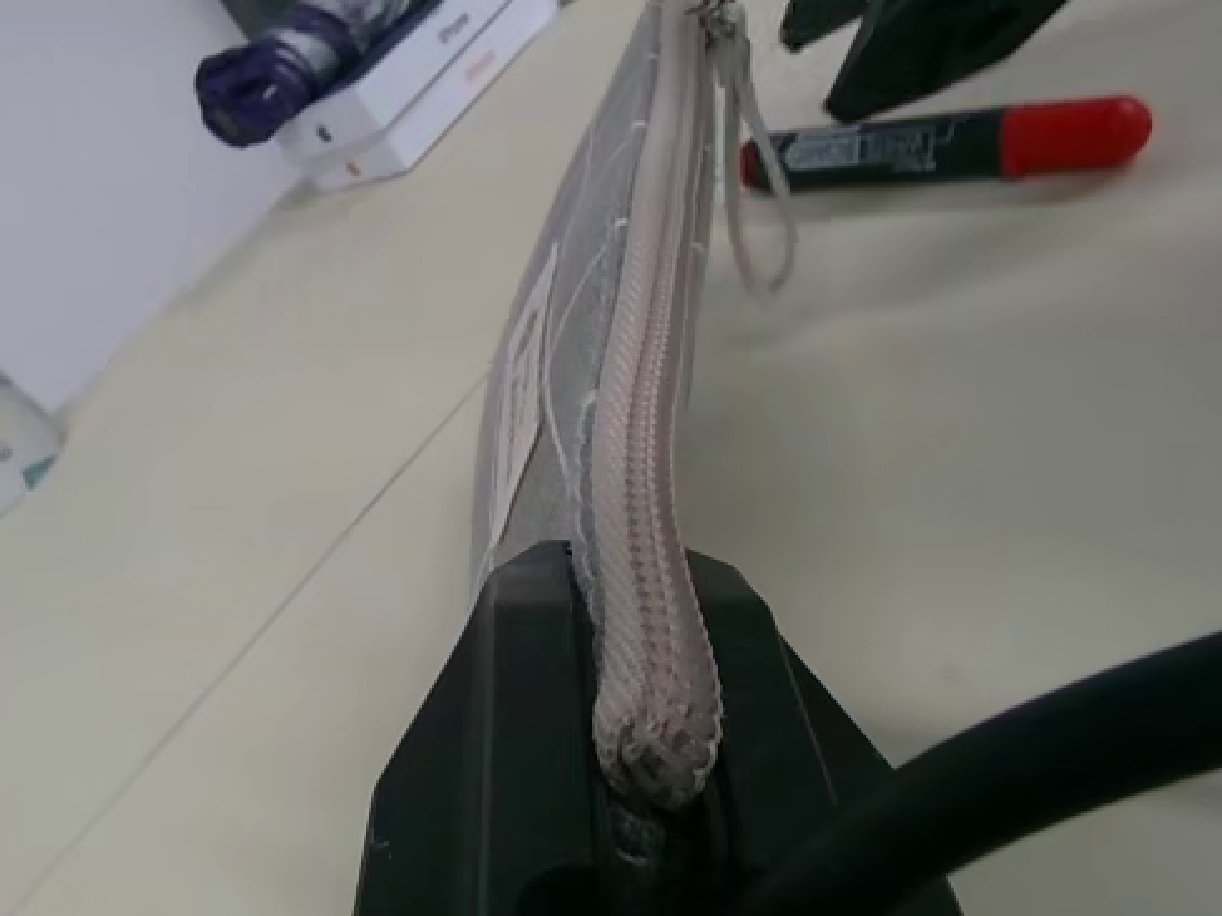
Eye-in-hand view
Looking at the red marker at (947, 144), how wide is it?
1.8 cm
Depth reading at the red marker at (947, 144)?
26.4 cm
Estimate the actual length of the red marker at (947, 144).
10.1 cm
